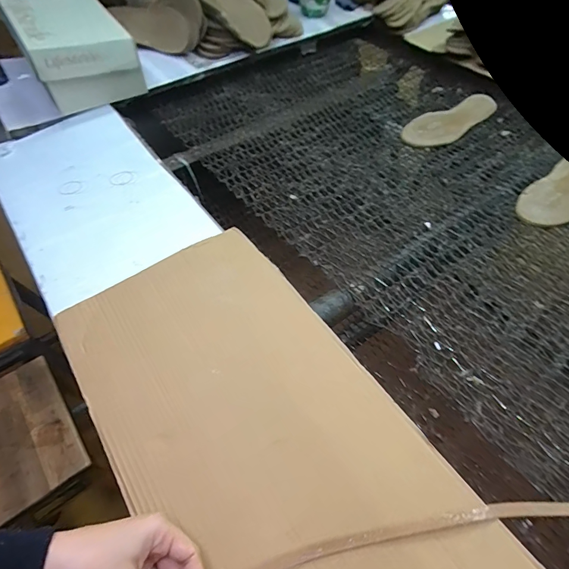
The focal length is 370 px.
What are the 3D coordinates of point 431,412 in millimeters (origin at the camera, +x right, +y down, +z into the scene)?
(247, 215, 617)

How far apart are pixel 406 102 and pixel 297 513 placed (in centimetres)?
86.3

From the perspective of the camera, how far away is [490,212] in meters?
0.635

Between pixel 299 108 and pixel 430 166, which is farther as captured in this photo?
pixel 299 108

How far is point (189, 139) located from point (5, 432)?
671mm

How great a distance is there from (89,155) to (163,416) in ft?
1.761

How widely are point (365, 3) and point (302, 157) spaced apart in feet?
2.070

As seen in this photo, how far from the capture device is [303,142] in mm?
787

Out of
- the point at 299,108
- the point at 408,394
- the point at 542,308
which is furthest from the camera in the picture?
the point at 299,108

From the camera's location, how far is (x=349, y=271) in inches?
22.14

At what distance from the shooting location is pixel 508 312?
0.529 metres

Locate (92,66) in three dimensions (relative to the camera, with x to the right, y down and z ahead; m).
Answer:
(-0.355, -0.403, 0.678)

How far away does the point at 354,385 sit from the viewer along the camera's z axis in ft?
1.451

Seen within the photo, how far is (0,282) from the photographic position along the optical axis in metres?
0.879

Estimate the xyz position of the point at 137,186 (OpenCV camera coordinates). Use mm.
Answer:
(-258, -172, 644)

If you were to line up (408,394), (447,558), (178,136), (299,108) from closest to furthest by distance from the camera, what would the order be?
(447,558) → (408,394) → (178,136) → (299,108)

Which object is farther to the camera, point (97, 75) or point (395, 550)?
point (97, 75)

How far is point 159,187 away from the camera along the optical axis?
0.644 metres

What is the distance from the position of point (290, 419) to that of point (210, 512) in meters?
0.128

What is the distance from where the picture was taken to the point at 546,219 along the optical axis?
0.620 metres

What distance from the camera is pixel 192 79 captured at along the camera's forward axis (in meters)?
0.853

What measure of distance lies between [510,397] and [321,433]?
242 millimetres

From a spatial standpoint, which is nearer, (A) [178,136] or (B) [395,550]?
(B) [395,550]
